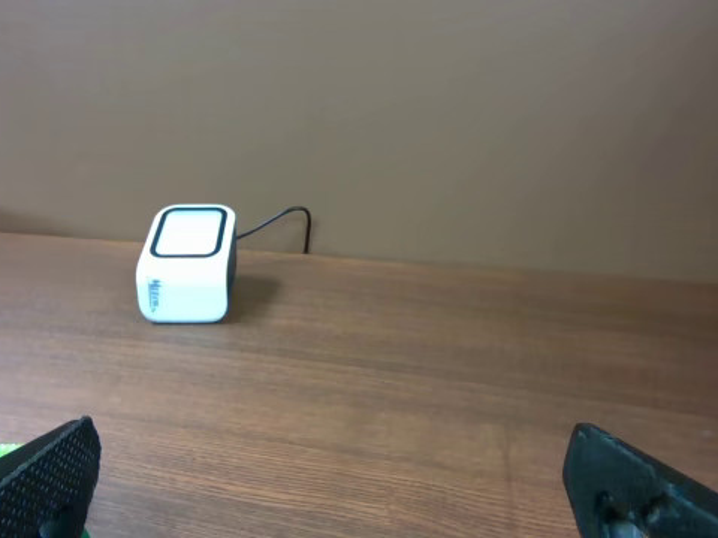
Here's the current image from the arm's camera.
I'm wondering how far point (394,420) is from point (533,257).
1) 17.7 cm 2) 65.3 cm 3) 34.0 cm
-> 3
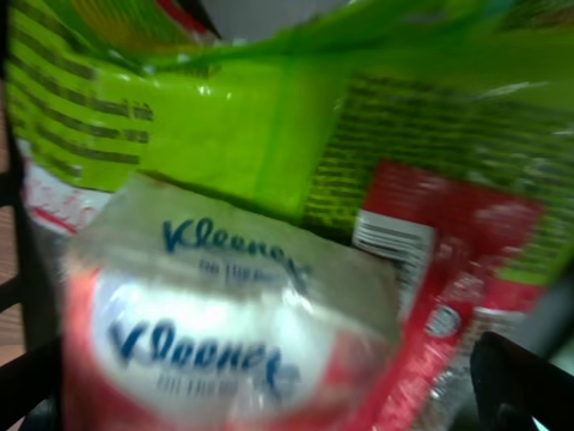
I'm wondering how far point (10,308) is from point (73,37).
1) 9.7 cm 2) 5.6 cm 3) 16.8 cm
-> 1
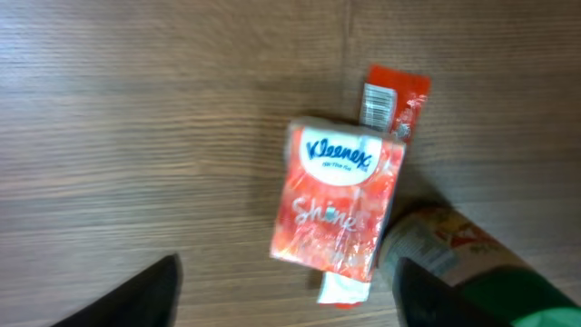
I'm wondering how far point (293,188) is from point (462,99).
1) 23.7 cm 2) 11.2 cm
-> 2
